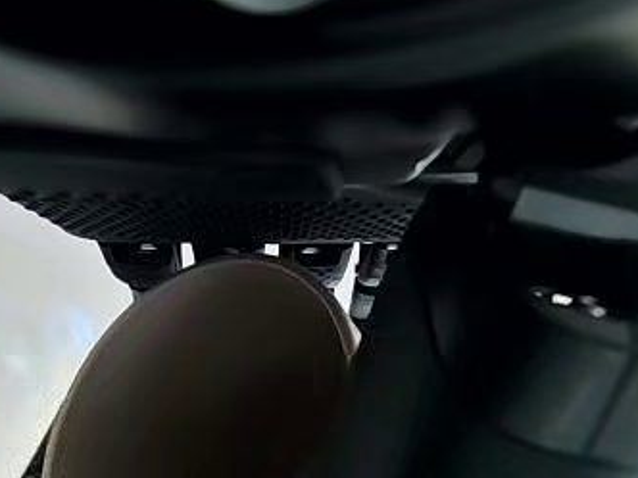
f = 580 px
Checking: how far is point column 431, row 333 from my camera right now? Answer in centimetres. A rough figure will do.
6
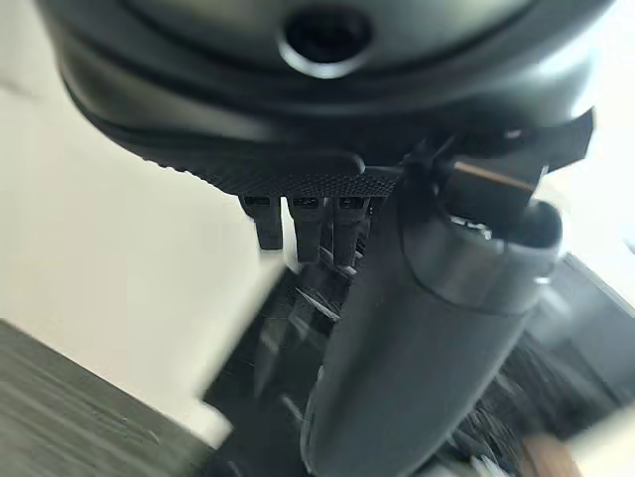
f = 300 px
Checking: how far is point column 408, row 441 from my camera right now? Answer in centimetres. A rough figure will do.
9
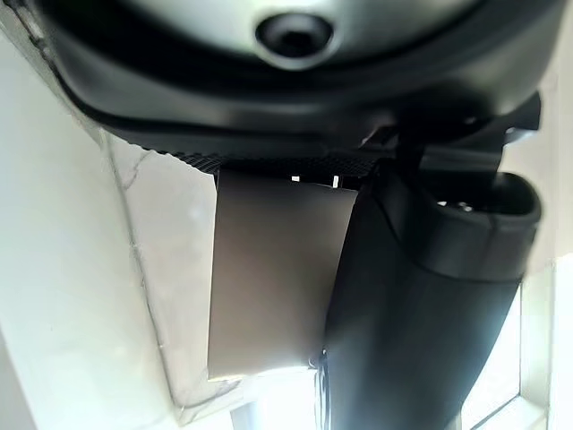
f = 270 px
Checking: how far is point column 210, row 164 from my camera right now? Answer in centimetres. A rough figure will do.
9
